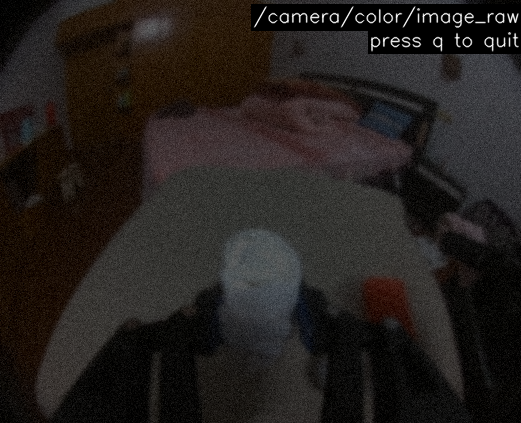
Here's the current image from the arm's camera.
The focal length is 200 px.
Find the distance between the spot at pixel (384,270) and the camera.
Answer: 25.8 cm.
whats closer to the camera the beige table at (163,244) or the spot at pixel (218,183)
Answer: The beige table at (163,244).
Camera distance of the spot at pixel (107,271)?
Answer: 21.2 cm.
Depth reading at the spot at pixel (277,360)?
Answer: 16.0 cm.
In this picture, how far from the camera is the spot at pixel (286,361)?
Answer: 15.9 cm.
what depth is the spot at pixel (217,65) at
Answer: 232.4 cm.
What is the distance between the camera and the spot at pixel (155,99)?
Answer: 220.0 cm.
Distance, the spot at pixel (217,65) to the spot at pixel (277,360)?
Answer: 340.6 cm.
